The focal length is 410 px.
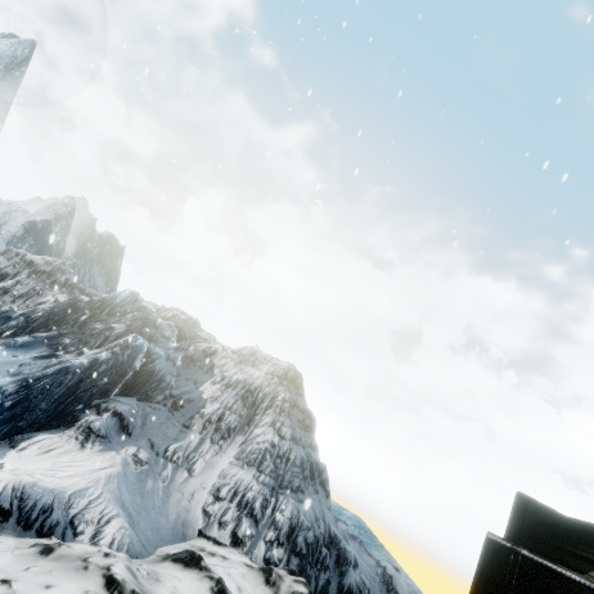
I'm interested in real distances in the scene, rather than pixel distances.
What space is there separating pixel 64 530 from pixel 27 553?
153 cm

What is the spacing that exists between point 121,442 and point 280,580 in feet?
16.3

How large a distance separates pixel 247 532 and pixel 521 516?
5.62 m

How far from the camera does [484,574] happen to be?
7.95 m

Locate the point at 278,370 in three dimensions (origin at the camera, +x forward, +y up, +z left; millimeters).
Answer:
(14521, -2495, 750)

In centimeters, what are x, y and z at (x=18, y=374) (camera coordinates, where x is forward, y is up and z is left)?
(1039, -206, 743)

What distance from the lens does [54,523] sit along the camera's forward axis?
695 centimetres

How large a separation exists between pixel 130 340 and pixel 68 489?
18.3 feet

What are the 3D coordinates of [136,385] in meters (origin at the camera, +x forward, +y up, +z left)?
(12.29, -2.64, 4.92)

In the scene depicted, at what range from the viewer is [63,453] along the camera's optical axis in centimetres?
920

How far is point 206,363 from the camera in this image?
16132 millimetres

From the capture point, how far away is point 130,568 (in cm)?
578

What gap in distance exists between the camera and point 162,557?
24.9 ft

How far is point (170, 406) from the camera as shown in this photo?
41.2ft

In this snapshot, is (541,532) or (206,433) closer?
(541,532)

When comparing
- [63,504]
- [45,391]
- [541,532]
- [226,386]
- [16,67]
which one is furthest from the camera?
[16,67]

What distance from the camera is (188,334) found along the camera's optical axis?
18.1m

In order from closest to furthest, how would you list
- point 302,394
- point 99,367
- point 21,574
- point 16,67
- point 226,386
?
point 21,574, point 99,367, point 226,386, point 302,394, point 16,67

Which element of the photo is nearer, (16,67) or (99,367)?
(99,367)

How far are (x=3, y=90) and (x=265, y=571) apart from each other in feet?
227

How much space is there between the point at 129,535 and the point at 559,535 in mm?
7439

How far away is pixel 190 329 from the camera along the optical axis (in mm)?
18747

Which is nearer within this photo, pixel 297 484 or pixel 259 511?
pixel 259 511
